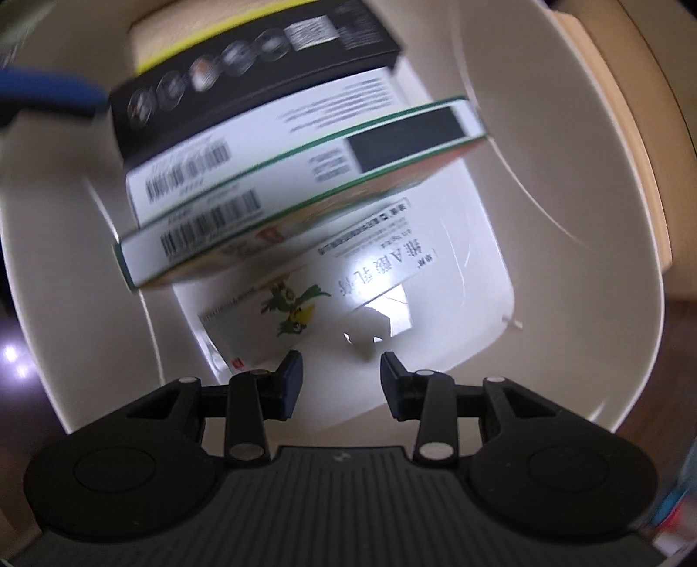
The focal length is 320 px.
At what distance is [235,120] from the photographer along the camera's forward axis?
11.2 cm

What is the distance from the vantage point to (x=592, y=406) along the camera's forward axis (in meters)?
0.11

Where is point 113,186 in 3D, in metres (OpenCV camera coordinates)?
(-0.126, -0.052, 0.143)

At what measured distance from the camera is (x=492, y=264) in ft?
0.66

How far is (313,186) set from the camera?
101 millimetres

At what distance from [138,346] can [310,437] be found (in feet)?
0.40

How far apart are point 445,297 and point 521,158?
0.10 metres

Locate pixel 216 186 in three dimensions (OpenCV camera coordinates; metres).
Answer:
(-0.040, -0.030, 0.097)

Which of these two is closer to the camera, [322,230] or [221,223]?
[221,223]

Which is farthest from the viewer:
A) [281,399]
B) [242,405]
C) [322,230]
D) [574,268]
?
[322,230]

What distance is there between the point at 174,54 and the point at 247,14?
0.04 meters

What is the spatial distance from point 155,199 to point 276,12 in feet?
0.33

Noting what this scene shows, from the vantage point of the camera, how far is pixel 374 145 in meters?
0.10

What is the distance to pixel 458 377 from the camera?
19.2cm

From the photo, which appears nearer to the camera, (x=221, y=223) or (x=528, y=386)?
(x=221, y=223)

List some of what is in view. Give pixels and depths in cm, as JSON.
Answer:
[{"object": "bin", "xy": [545, 175], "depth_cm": 13.9}, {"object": "parrot box", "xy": [305, 300], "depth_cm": 18.8}]

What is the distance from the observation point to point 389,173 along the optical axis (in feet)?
0.35

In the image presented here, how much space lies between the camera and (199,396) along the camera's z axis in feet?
0.27
